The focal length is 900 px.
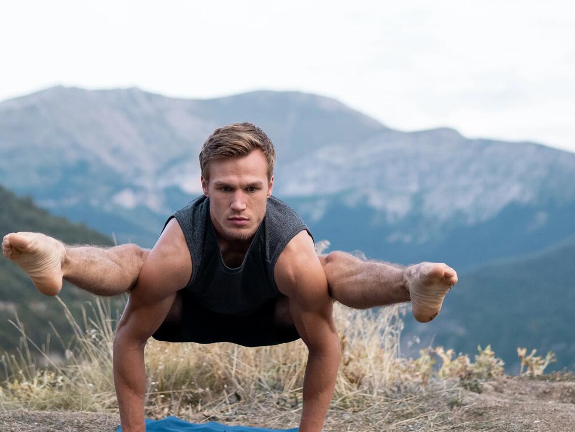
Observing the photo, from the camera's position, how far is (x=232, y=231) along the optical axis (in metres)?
3.83

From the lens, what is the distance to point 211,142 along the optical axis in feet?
12.7

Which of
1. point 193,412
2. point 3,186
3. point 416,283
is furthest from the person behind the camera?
point 3,186

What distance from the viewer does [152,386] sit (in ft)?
20.9

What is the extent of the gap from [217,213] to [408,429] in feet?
7.33

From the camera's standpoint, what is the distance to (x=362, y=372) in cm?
654

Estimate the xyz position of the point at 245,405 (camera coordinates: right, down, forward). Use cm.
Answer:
(-29, 131, 619)

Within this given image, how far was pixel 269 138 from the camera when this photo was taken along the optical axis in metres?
4.13

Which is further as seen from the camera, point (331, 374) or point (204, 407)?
point (204, 407)

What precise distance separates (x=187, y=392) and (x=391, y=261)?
9.81 ft

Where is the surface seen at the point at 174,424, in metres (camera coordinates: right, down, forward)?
(-0.65, 1.21, 5.18)

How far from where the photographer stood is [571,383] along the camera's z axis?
23.6ft

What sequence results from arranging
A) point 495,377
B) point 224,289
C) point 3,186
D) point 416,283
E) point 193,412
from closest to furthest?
point 416,283 < point 224,289 < point 193,412 < point 495,377 < point 3,186

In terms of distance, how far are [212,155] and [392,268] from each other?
90 cm

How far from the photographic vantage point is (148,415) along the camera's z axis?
606 cm

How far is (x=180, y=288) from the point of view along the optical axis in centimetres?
398

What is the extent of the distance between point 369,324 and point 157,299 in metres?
3.30

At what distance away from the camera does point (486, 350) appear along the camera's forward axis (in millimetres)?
7653

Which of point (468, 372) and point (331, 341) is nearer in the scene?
point (331, 341)

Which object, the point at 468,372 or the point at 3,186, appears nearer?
the point at 468,372

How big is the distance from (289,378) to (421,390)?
3.04ft

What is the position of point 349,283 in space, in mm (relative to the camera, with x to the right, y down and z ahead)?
(260, 288, 3846)

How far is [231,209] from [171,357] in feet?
9.80
